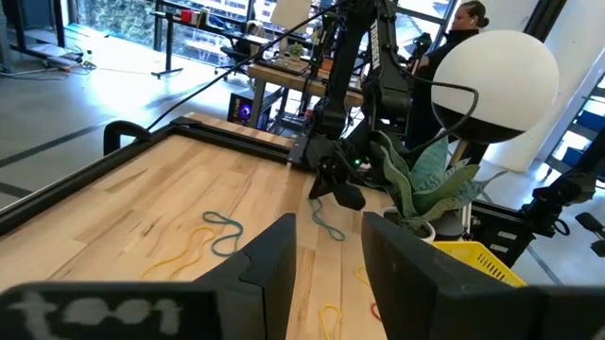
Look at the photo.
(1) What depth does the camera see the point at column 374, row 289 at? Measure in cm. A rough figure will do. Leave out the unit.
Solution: 9
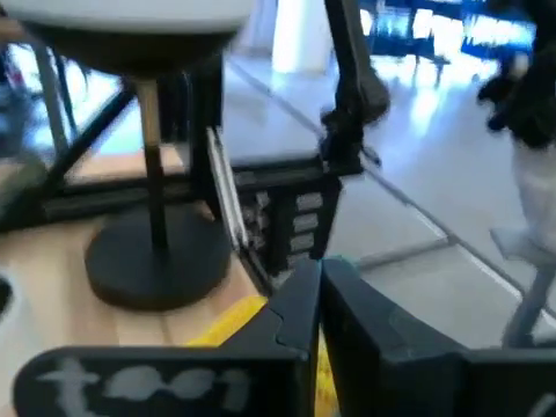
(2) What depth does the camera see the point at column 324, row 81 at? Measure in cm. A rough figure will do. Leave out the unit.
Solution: 431
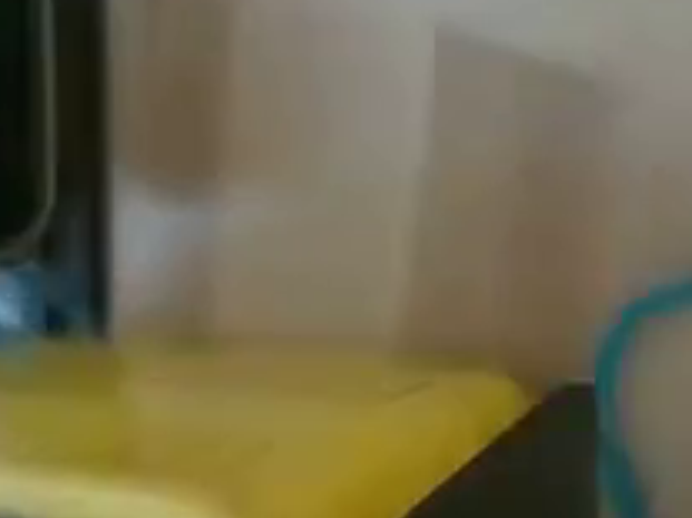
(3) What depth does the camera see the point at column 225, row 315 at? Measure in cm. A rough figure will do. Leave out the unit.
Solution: 16
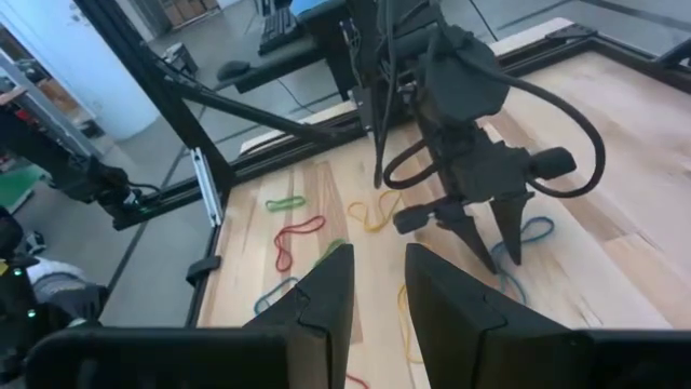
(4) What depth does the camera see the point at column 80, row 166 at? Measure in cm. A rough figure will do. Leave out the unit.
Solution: 65
